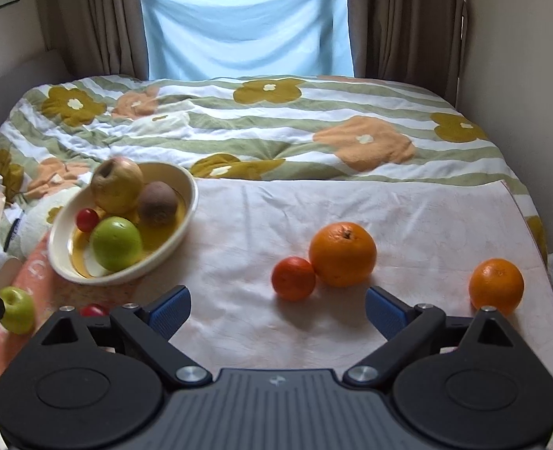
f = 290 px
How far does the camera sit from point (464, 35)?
90.8 cm
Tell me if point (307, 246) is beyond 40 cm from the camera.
no
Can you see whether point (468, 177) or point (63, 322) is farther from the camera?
point (468, 177)
